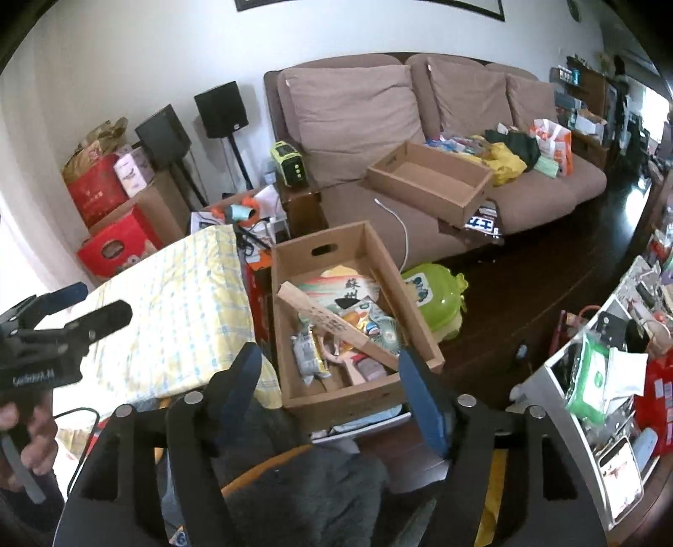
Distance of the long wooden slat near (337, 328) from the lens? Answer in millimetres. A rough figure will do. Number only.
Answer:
431
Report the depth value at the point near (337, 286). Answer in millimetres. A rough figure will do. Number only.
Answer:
619
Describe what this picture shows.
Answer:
A cluttered living room with a brown sofa, cardboard boxes, two black speakers on stands, a checked cloth and a white tray of assorted items, with dark gripper parts in the foreground.
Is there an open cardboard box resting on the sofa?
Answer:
Yes, an open, shallow cardboard box is on the sofa.
